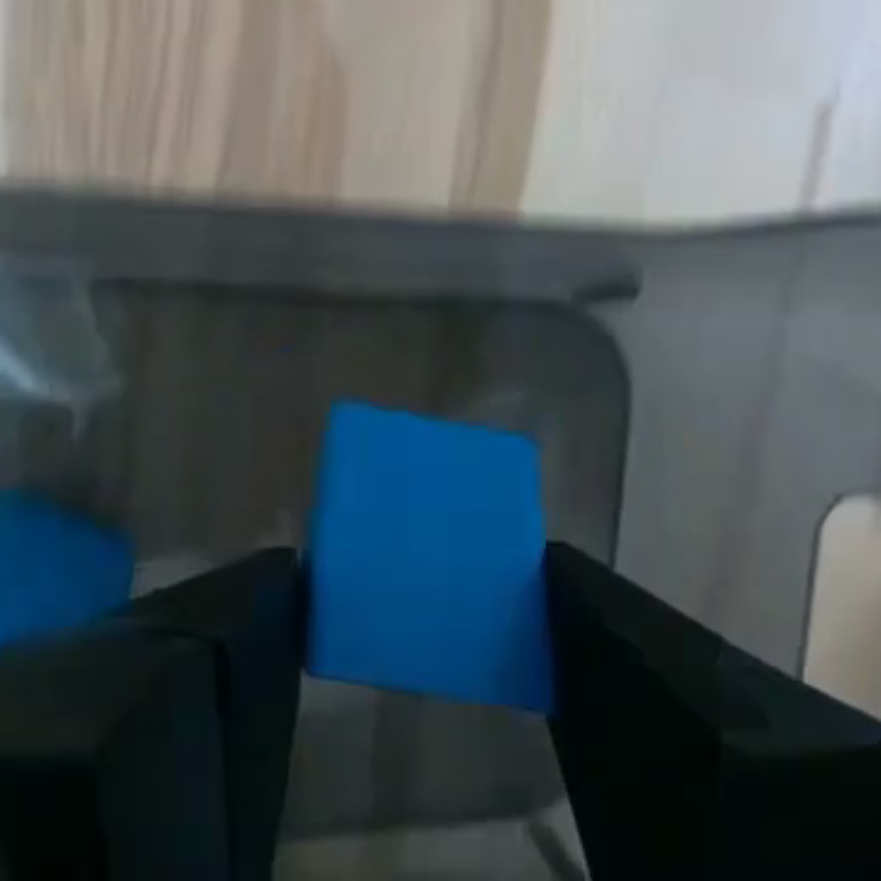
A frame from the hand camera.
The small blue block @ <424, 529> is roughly 0.028 m across.
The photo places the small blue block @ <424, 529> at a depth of 0.098 m.
